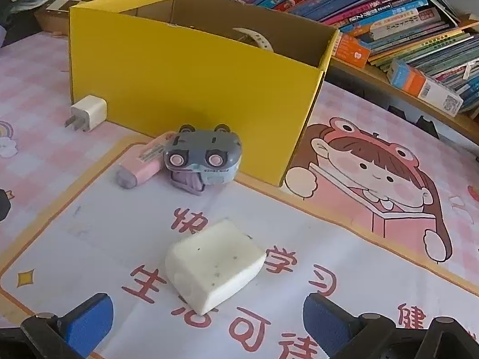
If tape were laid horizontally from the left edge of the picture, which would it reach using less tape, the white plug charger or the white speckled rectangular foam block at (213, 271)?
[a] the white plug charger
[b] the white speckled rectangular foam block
a
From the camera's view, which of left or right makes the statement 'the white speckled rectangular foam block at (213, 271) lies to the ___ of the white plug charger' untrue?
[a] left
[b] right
a
